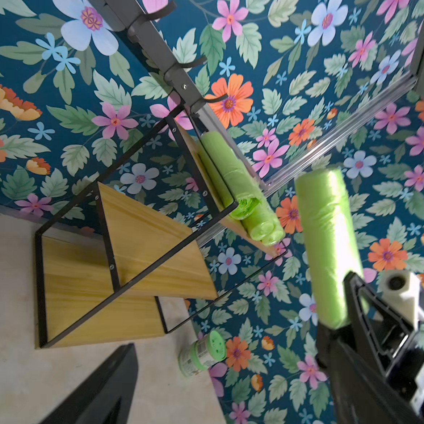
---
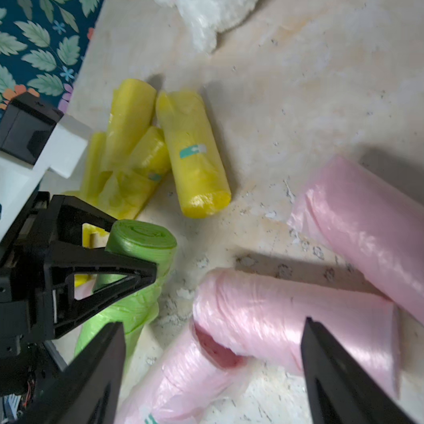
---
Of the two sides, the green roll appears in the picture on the left.
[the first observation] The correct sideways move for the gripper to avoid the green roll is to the left.
